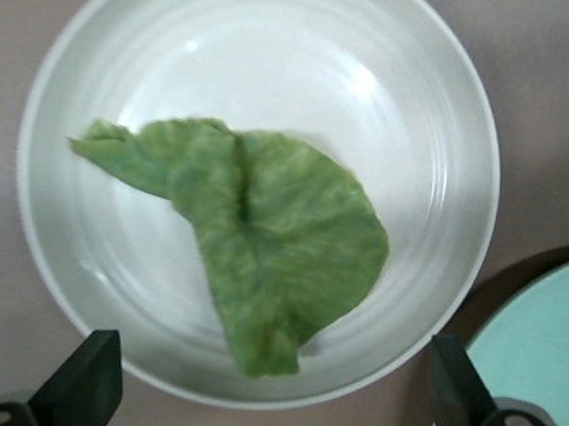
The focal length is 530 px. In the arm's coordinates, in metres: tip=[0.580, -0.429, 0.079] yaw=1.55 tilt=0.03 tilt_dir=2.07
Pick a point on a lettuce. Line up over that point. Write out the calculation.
Lettuce: at (264, 237)
Where the gripper would land: (282, 292)
Offset right in the image ≈ -0.008 m
Offset up in the image ≈ 0.025 m
Image right, in the arm's axes = (cos(yaw), sin(yaw)) = (cos(1.55), sin(1.55)) = (0.021, 1.000)
Image up, in the arm's axes = (-sin(yaw), cos(yaw)) = (-1.000, 0.021)
Move = offset right · image right + offset up · image up = -0.008 · (0.021, 1.000) + 0.025 · (-1.000, 0.021) = (-0.025, -0.007) m
Goal = tip + move = (0.580, -0.429) + (-0.025, -0.007) = (0.555, -0.436) m
Distance to move = √((-0.025)² + (-0.007)²) = 0.026 m
Lined up before the move (within 0.02 m)? 0.026 ≥ 0.02, so no
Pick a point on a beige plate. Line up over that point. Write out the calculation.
Beige plate: at (278, 34)
Where the gripper would land: (282, 292)
Offset right in the image ≈ 0.000 m
Offset up in the image ≈ 0.113 m
Image right, in the arm's axes = (cos(yaw), sin(yaw)) = (cos(1.55), sin(1.55)) = (0.021, 1.000)
Image up, in the arm's axes = (-sin(yaw), cos(yaw)) = (-1.000, 0.021)
Move = offset right · image right + offset up · image up = 0.000 · (0.021, 1.000) + 0.113 · (-1.000, 0.021) = (-0.113, 0.002) m
Goal = tip + move = (0.580, -0.429) + (-0.113, 0.002) = (0.467, -0.427) m
Distance to move = √((-0.113)² + 0.002²) = 0.113 m
Lined up before the move (within 0.02 m)? 0.113 ≥ 0.02, so no
